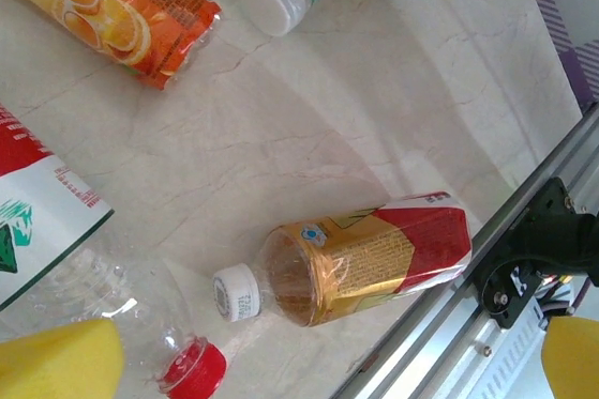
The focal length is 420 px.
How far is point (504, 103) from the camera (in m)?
0.48
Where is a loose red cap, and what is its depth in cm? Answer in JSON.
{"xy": [195, 374], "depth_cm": 21.1}
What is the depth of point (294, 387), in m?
0.29
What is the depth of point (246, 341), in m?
0.27
